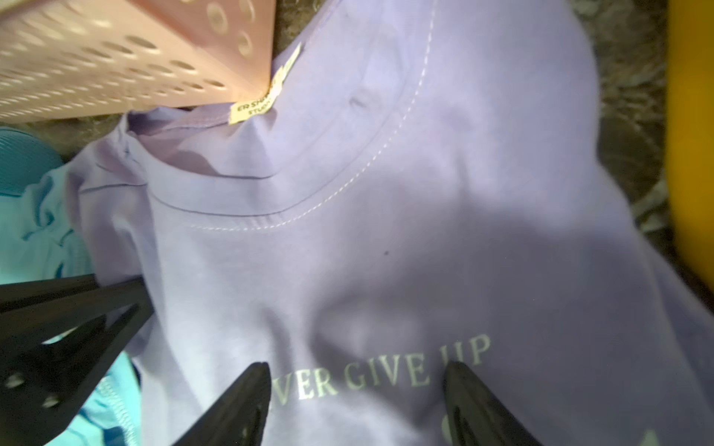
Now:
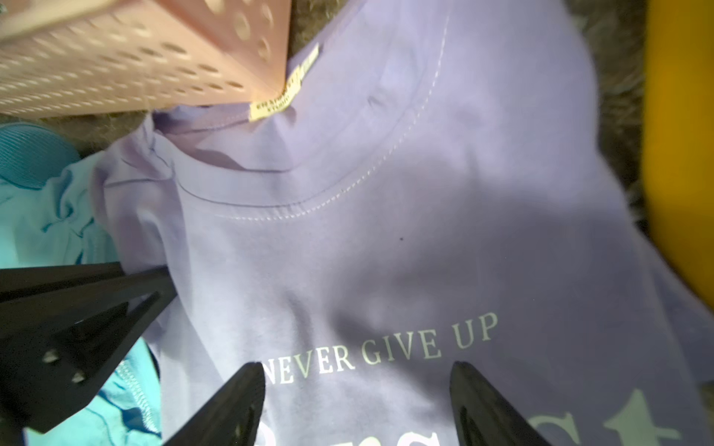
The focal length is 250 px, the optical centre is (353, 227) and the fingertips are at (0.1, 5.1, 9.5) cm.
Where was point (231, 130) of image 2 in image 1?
[208, 132]
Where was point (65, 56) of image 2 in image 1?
[29, 53]
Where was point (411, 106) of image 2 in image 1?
[397, 107]
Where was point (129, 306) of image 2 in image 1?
[107, 320]
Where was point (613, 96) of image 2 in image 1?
[629, 88]
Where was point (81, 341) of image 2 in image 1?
[57, 362]
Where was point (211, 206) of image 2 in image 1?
[183, 215]
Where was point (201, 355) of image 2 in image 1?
[179, 374]
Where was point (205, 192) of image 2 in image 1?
[177, 200]
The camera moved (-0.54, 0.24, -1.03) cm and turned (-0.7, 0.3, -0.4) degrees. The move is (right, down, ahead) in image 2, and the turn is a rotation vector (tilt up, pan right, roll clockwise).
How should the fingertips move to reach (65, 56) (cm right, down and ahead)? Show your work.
In image 1: (29, 53)
Lens distortion: small
Without the rotation = (29, 53) rotated by (0.7, -0.3, 0.4) degrees = (24, 45)
Disparity in x = 24 - 65 = -41 px
Pixels from centre = 24 - 353 = -329 px
Depth = (focal length · move right - pixels from centre · move ahead) / disparity = (250 · (-0.54) - (-329) · (-1.03)) / (-41) = (-135 - 338.87) / (-41) = -473.87 / (-41) = 11.6 cm
Right of the camera ≈ -13.4 cm
Down from the camera ≈ -7.4 cm
From the fingertips = (right, down, depth) - fingertips = (-13.4, -7.4, 11.6) - (0.1, 5.1, 9.5) = (-13.5, -12.5, 2.1) cm
Between the fingers? no
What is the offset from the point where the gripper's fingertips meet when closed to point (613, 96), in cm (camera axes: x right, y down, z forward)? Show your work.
In image 1: (629, 88)
Lens distortion: small
Without the rotation = (629, 88) rotated by (0.7, -0.3, 0.4) degrees = (629, 87)
Disparity in x = 629 - 613 = 16 px
Pixels from centre = 629 - 353 = 276 px
Depth = (focal length · move right - pixels from centre · move ahead) / disparity = (250 · (-0.54) - 276 · (-1.03)) / 16 = (-135 - (-284.28)) / 16 = 149.28 / 16 = 9.3 cm
Right of the camera ≈ 9.7 cm
Down from the camera ≈ -4.6 cm
From the fingertips = (right, down, depth) - fingertips = (9.7, -4.6, 9.3) - (0.1, 5.1, 9.5) = (9.6, -9.7, -0.2) cm
Between the fingers? no
